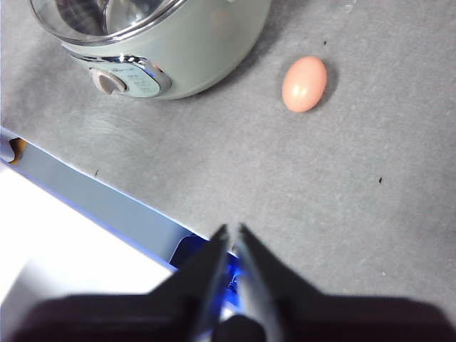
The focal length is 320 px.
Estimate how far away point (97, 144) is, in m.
0.443
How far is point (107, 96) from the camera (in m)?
0.458
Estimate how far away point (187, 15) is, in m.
0.280
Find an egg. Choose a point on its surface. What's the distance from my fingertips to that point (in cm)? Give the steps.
Where the fingertips would meet: pixel (233, 231), depth ≈ 13.4 cm
Egg: pixel (304, 81), depth ≈ 32.2 cm
Forward = object depth - fingertip depth = 32.2 - 13.4 = 18.8 cm
Right of the fingertips ≈ 7.1 cm
Down from the fingertips ≈ -11.5 cm
Straight-line distance = sqrt(forward^2 + right^2 + down^2) = sqrt(18.8^2 + 7.1^2 + (-11.5)^2) = 23.2 cm
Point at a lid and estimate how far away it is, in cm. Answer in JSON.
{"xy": [80, 21], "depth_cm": 36.5}
